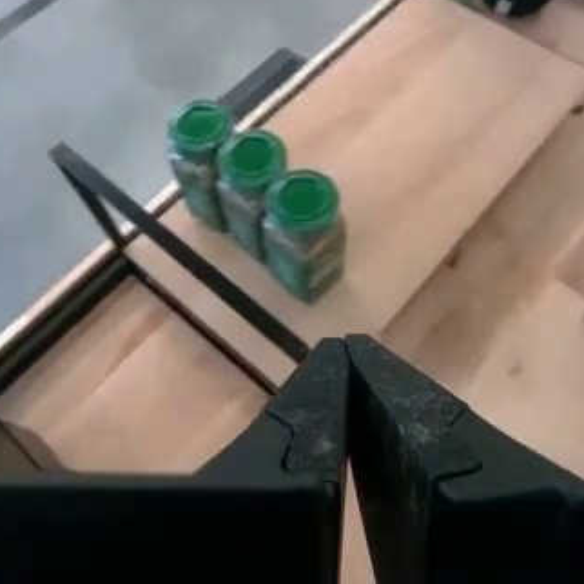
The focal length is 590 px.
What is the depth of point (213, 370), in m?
0.462
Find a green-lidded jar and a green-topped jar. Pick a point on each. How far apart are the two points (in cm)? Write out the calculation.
Green-lidded jar: at (305, 236), depth ≈ 34.7 cm
Green-topped jar: at (200, 124), depth ≈ 38.4 cm
Gap across the image ≈ 10.1 cm
Depth gap = 38.4 - 34.7 = 3.7 cm
Total distance = sqrt(gap across the image^2 + depth gap^2) = sqrt(10.1^2 + 3.7^2) = 10.8 cm
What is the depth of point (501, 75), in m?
0.531
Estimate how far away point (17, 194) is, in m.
1.505
